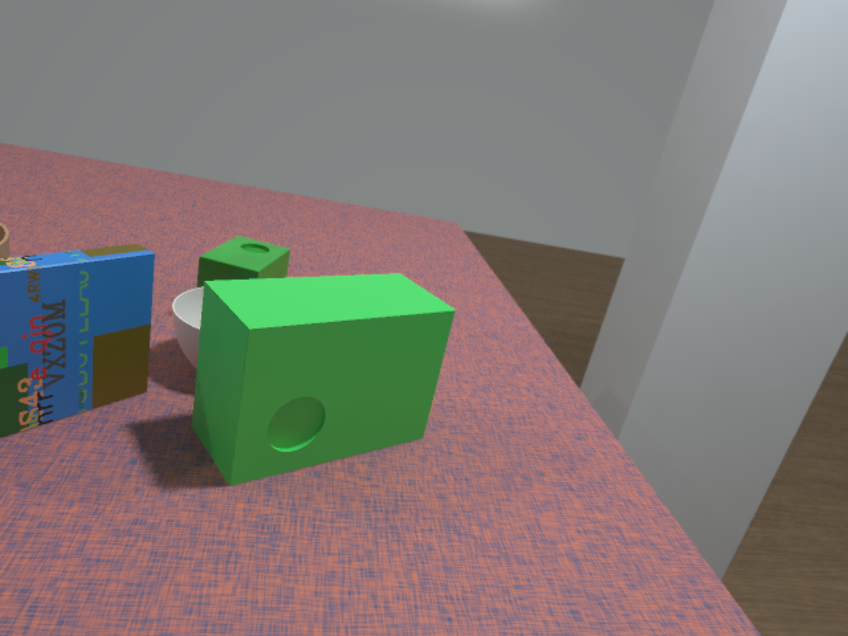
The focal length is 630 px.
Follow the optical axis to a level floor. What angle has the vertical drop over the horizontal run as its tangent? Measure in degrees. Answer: 22
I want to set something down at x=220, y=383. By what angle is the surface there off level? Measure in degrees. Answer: 90
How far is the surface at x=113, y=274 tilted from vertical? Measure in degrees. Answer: 0
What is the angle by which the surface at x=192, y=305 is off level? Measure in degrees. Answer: 80
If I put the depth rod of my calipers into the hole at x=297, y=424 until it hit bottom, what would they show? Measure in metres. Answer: 0.003
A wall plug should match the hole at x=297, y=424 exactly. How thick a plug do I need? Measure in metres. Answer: 0.038
